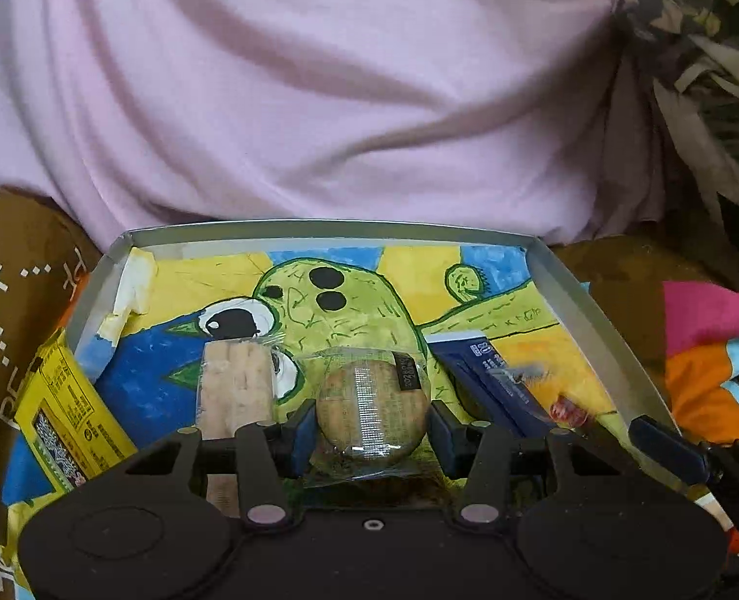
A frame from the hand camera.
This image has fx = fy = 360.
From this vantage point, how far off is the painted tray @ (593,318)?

0.24 metres

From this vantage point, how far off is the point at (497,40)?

0.26 metres

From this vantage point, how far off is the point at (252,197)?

0.25 metres

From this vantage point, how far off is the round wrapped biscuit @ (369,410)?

0.13 metres

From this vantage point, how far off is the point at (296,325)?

0.23 metres

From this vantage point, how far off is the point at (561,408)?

0.20 metres

